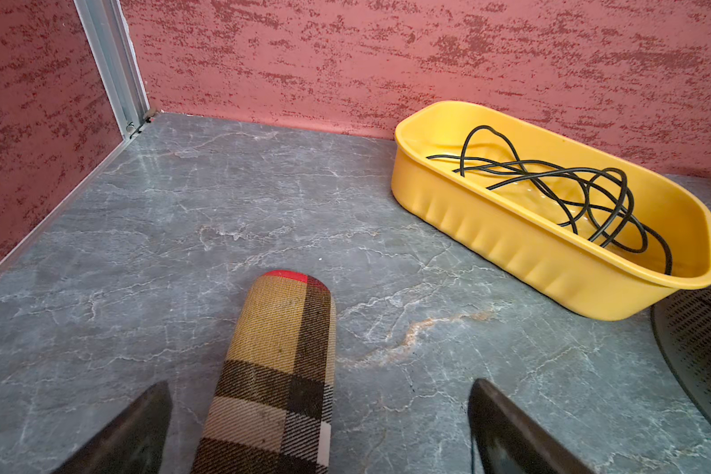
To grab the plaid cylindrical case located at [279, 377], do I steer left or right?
left

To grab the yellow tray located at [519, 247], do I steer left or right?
right

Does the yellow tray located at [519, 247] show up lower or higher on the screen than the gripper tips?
higher

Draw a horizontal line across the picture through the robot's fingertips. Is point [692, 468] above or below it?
below

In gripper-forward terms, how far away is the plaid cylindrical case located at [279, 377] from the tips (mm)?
44 mm

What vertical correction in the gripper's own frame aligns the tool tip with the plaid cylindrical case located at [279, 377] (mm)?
47 mm down

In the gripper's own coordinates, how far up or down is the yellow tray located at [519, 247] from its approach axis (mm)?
29 mm down

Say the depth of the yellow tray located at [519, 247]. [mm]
230 mm

